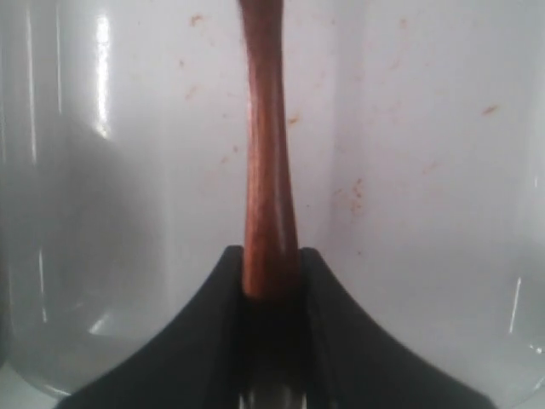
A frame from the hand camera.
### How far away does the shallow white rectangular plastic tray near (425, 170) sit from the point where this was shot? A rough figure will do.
Maybe 0.16 m.

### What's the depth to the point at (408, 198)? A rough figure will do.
Depth: 0.16 m.

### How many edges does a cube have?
A cube has 12 edges.

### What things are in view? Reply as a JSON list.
["slim reddish-brown stick or handle", "dark gripper fingers", "white tray or container with reddish-brown specks"]

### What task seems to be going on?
Handling a utensil-like object over a container

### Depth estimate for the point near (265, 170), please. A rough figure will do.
Roughly 0.10 m.

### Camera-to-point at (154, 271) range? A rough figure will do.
I'd say 0.17 m.

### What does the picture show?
A dark gripper holds a slim reddish-brown stick-like object over a white, speckled tray or container.

